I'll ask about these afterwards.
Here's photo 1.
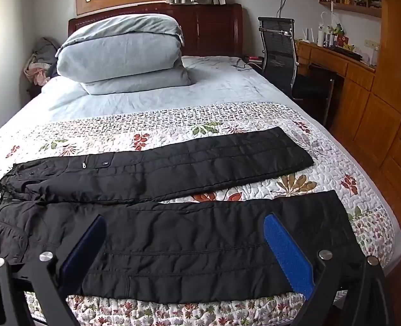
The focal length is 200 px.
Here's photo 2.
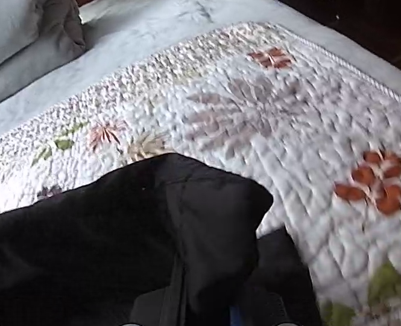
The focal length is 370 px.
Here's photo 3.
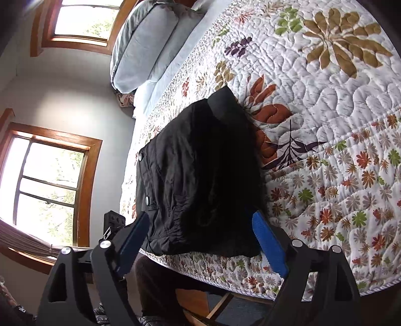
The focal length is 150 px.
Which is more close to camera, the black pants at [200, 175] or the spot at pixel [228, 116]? the black pants at [200, 175]
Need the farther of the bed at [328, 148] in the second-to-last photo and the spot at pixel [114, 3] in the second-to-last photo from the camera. the spot at pixel [114, 3] in the second-to-last photo
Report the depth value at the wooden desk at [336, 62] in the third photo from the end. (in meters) 1.365 metres
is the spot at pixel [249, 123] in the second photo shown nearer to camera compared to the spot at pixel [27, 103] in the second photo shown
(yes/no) yes
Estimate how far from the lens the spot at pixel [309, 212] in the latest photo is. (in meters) 0.116 metres
